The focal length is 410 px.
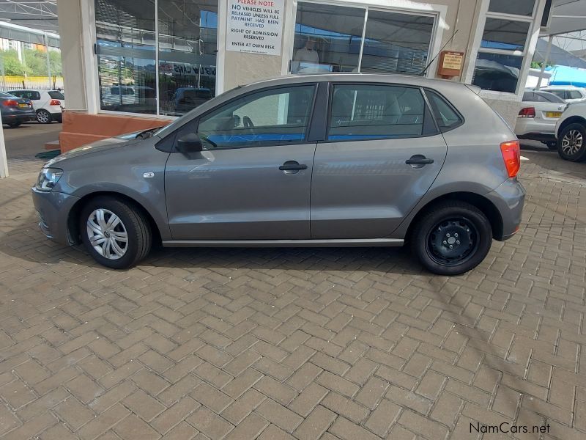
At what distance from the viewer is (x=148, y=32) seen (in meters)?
7.57

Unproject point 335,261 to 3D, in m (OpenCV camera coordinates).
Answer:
(0.43, 0.42, 4.12)

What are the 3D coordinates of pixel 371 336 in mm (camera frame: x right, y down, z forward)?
(568, 846, 2959)

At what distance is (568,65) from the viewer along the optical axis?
128 ft

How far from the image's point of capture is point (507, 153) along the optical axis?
141 inches

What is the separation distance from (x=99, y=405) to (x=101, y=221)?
1849 millimetres

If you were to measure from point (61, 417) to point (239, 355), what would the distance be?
104cm

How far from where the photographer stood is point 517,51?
7.65 m

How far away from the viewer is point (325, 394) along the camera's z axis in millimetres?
2408

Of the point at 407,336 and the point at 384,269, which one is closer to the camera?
the point at 407,336

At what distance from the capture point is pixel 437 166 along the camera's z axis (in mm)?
3555

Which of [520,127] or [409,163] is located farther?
[520,127]

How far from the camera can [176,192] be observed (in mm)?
3559

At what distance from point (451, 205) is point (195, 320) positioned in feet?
7.97

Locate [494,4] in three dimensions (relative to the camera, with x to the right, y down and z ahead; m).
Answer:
(3.64, -3.89, 7.32)

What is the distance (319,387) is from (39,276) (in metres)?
2.74

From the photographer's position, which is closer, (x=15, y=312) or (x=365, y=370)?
(x=365, y=370)

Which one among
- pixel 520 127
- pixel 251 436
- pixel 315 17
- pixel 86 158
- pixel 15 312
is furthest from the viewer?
pixel 520 127

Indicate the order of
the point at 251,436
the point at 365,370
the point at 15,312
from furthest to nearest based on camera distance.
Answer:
the point at 15,312
the point at 365,370
the point at 251,436

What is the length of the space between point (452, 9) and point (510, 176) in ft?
16.4

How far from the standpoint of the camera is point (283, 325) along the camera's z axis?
120 inches

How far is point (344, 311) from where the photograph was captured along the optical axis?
3262 mm

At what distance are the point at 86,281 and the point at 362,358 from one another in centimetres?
248
